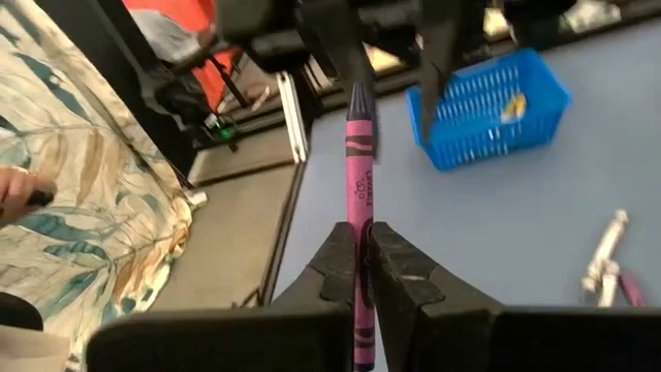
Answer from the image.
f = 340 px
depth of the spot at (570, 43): 457 millimetres
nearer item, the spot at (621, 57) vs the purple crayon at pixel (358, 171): the purple crayon at pixel (358, 171)
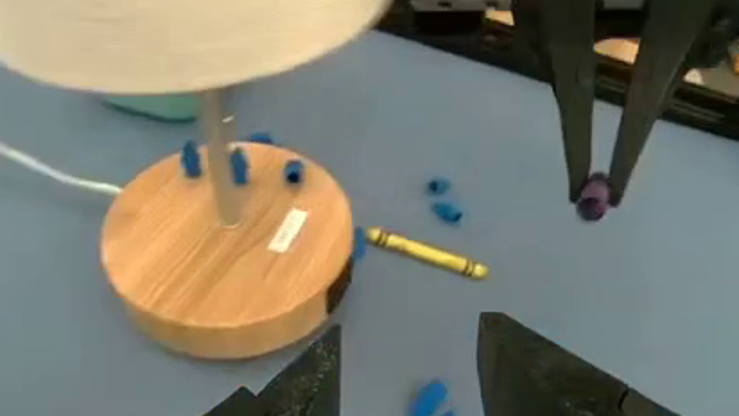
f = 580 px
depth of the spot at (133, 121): 430 millimetres
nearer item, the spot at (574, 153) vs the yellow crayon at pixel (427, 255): the spot at (574, 153)
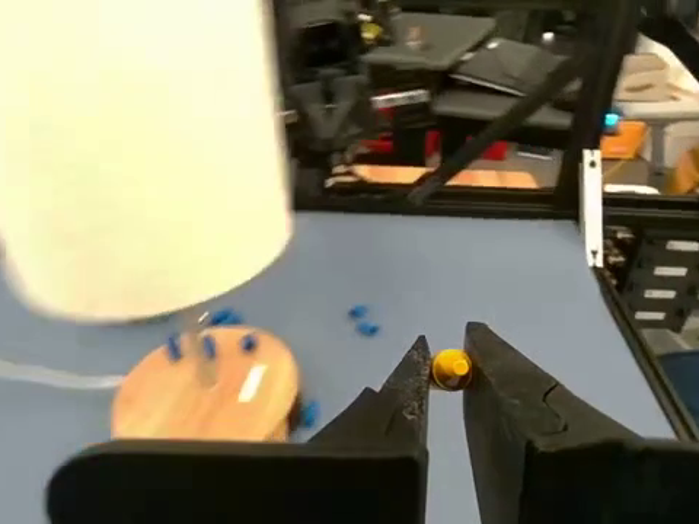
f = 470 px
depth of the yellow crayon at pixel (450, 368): 89 millimetres
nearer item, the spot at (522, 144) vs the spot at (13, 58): the spot at (13, 58)
